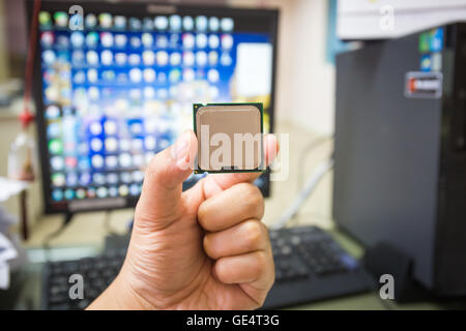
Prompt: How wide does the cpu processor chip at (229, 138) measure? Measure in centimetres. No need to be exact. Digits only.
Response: 4

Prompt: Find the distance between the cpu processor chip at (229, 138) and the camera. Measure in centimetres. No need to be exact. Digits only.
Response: 28

